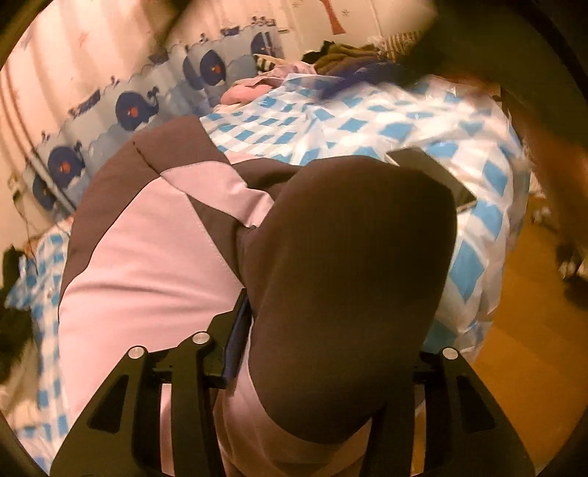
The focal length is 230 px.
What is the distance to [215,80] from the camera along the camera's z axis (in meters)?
0.978

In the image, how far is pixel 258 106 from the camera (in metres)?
0.828

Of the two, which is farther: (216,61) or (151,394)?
(216,61)

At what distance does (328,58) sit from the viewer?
808 mm

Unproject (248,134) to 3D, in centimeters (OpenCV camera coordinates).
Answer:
(-14.0, -34.0, 67.3)

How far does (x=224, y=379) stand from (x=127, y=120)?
1.228 metres

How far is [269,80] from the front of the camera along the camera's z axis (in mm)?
876

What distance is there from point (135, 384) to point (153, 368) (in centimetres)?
1.4

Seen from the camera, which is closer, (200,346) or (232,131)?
(200,346)

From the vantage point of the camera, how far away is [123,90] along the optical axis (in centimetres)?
68.3

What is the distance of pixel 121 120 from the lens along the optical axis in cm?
75.4

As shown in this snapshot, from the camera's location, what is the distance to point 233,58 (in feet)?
3.288

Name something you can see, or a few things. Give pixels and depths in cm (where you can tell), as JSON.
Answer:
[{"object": "blue-checked bed cover", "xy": [367, 121]}, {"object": "brown-and-pink garment", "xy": [154, 257]}, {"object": "whale-print bumper", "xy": [132, 110], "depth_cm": 77.0}]

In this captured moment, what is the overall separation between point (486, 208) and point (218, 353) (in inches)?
14.80

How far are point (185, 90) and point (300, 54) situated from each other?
2.862ft

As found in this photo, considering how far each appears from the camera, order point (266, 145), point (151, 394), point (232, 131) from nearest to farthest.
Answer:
point (151, 394) < point (266, 145) < point (232, 131)

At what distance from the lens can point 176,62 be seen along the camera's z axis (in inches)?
30.11

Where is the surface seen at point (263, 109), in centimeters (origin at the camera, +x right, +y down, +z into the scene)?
(-11.3, -52.7, 80.9)
